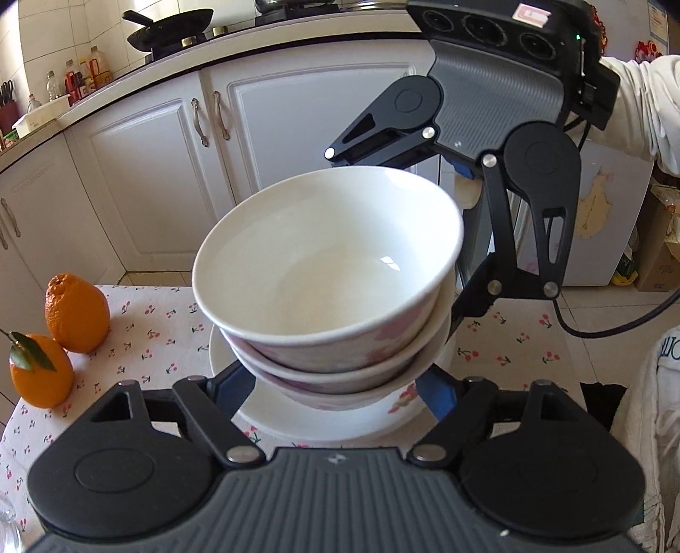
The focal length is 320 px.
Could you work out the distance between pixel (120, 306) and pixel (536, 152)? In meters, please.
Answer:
0.435
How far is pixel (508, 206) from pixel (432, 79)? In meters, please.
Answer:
0.091
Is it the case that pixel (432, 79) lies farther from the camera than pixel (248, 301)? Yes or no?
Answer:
Yes.
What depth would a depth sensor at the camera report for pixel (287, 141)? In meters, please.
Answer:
0.752
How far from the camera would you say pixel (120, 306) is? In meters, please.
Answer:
0.333
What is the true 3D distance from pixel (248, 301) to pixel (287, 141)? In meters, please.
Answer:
0.733
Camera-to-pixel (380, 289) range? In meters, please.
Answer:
0.143
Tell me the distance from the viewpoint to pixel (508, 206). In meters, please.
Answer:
0.129
